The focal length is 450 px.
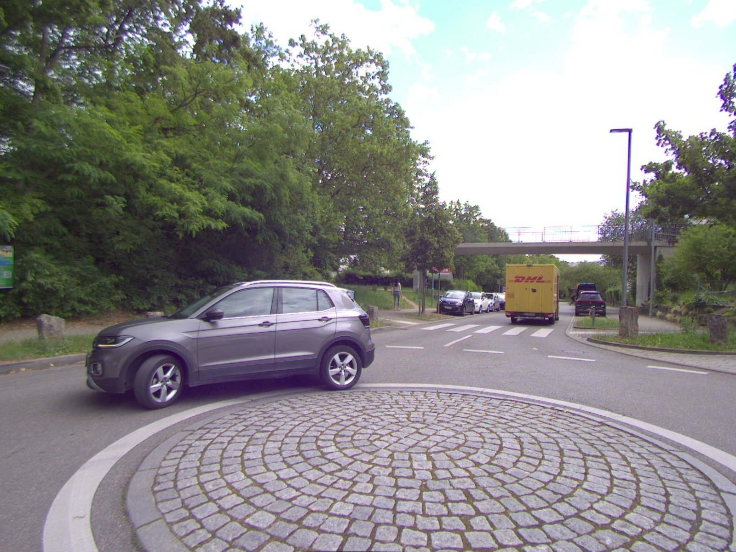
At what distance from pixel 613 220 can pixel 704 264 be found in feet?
62.9

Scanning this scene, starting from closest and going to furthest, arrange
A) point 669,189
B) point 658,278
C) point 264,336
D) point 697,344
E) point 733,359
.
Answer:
point 264,336 < point 733,359 < point 697,344 < point 669,189 < point 658,278

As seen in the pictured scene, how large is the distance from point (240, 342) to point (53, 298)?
30.0 feet

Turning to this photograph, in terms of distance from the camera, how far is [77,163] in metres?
11.3

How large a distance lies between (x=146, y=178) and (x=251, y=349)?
9.20 m

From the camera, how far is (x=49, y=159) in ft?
39.4

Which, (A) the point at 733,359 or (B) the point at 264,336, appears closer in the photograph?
(B) the point at 264,336

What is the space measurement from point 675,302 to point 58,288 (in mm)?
26552

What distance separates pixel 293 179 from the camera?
53.1ft

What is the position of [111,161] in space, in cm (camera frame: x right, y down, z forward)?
(-737, -314, 1279)

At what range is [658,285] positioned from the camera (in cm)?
3504

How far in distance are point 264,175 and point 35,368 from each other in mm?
9223

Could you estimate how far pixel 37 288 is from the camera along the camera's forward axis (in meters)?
11.6

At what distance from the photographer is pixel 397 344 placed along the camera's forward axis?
1156 centimetres

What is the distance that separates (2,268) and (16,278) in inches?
30.1

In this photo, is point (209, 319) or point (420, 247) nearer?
point (209, 319)

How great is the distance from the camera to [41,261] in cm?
1120

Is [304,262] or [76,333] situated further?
[304,262]

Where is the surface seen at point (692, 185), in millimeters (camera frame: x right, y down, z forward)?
(12566, -3364, 17973)

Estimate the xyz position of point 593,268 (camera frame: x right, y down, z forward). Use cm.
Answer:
(3311, -98, 6765)

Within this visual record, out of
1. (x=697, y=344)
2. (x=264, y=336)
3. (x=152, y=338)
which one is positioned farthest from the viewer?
(x=697, y=344)

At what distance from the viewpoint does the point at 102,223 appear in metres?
13.7

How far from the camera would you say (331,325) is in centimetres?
670
